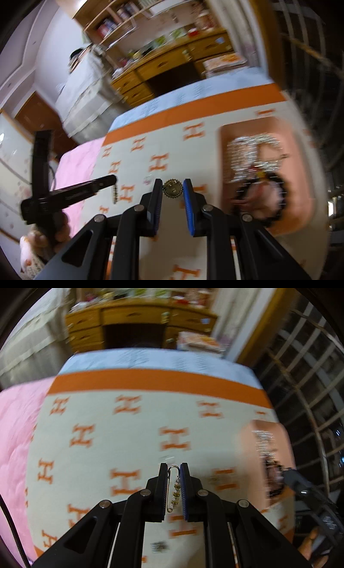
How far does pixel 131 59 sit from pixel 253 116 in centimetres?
152.8

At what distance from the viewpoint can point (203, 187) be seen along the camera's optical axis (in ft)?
0.712

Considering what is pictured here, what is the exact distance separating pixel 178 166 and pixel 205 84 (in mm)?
288

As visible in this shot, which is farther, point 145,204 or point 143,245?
point 143,245

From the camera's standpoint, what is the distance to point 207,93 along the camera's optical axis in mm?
353

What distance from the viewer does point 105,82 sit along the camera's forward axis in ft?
3.890

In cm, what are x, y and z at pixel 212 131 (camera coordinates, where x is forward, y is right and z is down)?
(27.1, 8.6, -3.5)

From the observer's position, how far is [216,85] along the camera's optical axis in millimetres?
357

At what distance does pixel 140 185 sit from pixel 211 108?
25.5 centimetres

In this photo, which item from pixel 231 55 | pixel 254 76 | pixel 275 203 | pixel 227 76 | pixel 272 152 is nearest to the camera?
pixel 275 203

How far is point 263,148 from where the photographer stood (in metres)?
0.188

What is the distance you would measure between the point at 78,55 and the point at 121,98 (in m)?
0.869

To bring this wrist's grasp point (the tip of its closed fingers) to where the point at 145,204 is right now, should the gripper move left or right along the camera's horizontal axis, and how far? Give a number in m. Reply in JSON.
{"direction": "left", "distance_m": 0.020}

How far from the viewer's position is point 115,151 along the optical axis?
43.1cm

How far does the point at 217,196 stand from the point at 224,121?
162 millimetres

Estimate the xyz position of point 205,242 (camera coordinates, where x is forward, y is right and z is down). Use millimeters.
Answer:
(162, 51, 145)

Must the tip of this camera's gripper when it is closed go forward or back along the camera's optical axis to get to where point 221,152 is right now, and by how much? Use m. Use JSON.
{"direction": "forward", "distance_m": 0.058}

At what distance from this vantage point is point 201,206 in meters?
0.083

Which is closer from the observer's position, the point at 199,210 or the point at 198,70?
the point at 199,210

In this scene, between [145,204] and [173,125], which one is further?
[173,125]

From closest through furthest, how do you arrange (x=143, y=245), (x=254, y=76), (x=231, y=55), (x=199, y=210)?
(x=199, y=210) → (x=143, y=245) → (x=254, y=76) → (x=231, y=55)

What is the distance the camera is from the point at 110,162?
16.11 inches

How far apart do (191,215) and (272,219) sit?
0.130 m

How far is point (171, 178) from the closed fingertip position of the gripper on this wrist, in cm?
13.4

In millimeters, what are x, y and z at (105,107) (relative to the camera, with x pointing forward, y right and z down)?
(1294, -750, -452)

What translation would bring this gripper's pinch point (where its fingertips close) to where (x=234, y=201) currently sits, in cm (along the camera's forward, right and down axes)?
(2.5, 8.3, 3.6)

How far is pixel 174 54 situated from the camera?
0.838 meters
